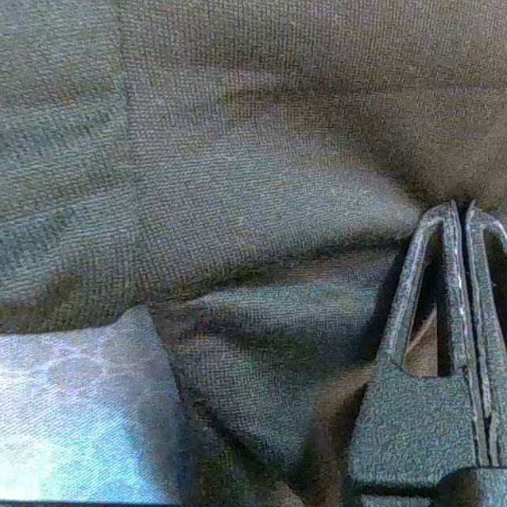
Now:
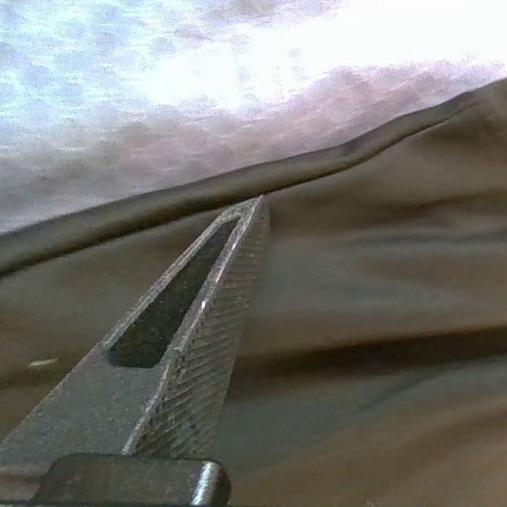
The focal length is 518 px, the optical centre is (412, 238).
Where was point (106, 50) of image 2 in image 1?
out of view
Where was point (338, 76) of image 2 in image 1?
out of view
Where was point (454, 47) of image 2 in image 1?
out of view
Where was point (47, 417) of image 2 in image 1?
on the gripper
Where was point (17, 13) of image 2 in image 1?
out of view
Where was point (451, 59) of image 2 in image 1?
out of view
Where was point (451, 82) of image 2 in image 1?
out of view
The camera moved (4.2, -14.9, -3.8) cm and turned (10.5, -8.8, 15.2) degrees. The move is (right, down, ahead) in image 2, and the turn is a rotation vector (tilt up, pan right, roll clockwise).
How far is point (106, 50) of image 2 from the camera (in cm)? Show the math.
Match in image 1: out of view, so can't triangulate
Estimated depth ≈ 12.8 cm
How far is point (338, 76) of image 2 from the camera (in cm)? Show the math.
Match in image 1: out of view, so can't triangulate
Estimated depth ≈ 15.3 cm
